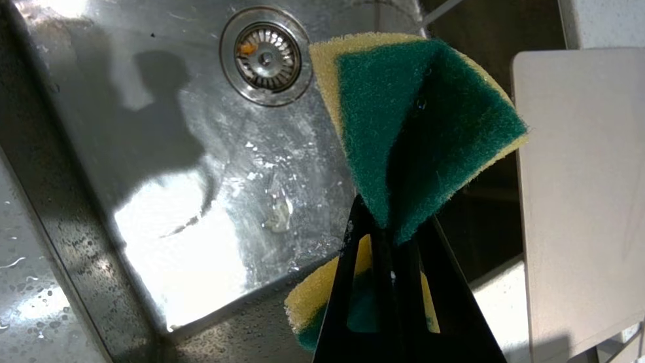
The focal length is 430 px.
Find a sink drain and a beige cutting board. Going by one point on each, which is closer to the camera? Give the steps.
Sink drain: at (265, 61), depth: about 51.8 cm
Beige cutting board: at (588, 91), depth: about 45.5 cm
Depths: 45.5 < 51.8
Answer: beige cutting board
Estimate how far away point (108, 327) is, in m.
0.301
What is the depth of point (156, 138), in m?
0.467
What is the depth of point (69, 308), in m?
0.255
